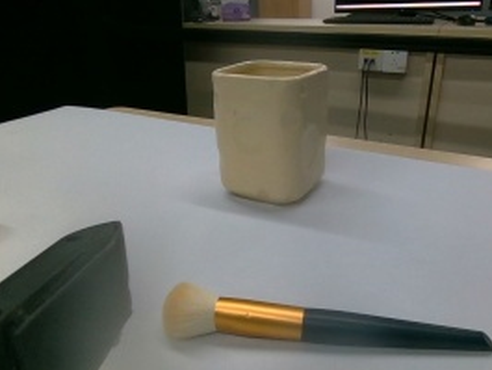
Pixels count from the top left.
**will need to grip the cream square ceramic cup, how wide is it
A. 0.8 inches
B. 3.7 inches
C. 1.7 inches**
B

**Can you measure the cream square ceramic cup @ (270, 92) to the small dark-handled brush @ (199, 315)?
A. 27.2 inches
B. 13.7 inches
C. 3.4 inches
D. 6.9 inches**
D

